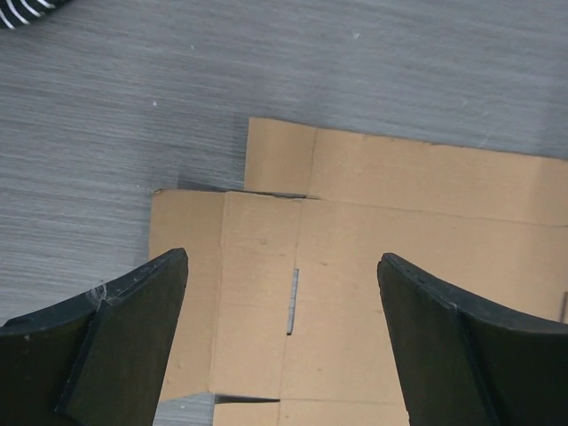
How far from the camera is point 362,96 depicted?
290 mm

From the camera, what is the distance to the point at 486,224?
30.9cm

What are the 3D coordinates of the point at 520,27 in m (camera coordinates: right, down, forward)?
(0.202, -0.160, 0.294)

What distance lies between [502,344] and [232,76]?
10.55 inches

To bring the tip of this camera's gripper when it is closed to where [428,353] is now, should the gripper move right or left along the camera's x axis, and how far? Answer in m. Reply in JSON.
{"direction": "right", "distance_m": 0.043}

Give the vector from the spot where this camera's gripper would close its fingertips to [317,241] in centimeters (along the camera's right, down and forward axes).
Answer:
(3.0, 0.6, 14.9)

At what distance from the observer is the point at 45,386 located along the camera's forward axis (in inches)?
2.51

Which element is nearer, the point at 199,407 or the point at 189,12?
the point at 189,12

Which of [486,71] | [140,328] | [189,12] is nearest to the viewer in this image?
[140,328]

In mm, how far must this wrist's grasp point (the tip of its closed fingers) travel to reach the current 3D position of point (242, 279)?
156

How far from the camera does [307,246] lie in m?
0.30

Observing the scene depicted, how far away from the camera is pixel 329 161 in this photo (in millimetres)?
292

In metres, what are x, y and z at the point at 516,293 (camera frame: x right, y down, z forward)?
(0.215, 0.073, 0.318)

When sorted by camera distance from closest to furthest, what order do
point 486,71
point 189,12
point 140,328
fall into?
point 140,328, point 189,12, point 486,71

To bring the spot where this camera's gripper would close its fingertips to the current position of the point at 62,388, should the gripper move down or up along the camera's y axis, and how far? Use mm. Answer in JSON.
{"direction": "down", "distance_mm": 17}

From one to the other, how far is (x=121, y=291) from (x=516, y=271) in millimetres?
340

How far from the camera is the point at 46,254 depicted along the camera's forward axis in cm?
28.2

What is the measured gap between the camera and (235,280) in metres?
0.30

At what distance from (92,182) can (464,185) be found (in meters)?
0.31

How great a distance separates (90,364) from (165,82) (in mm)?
249

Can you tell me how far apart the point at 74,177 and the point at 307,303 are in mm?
219

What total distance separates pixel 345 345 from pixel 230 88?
242mm

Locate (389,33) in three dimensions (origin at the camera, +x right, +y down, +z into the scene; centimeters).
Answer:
(8.7, -15.1, 28.6)

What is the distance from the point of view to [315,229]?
297mm

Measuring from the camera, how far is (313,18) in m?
0.28

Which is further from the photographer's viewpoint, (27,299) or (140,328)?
(27,299)

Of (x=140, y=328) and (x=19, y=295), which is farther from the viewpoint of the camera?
(x=19, y=295)
